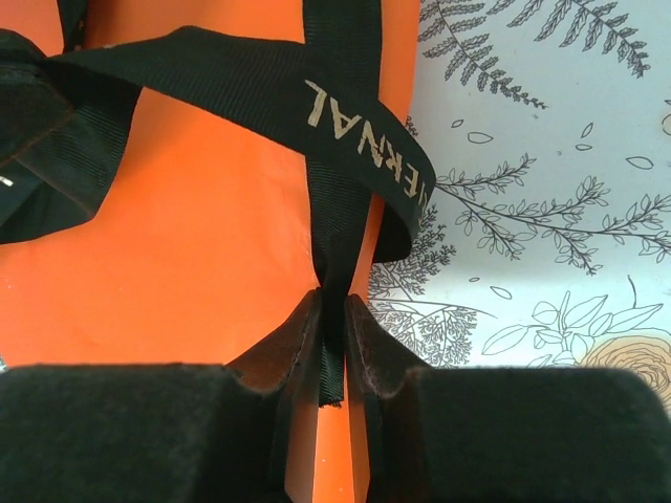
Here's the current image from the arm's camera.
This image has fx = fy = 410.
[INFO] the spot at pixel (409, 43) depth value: 13.8 cm
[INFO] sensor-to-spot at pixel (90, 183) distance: 16.1 cm
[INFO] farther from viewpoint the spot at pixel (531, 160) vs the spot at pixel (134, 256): the spot at pixel (134, 256)
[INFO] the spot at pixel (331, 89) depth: 10.4 cm
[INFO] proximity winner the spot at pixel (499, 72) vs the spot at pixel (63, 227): the spot at pixel (499, 72)
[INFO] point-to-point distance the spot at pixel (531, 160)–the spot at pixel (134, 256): 16.6 cm
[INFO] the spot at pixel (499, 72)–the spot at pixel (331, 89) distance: 6.9 cm
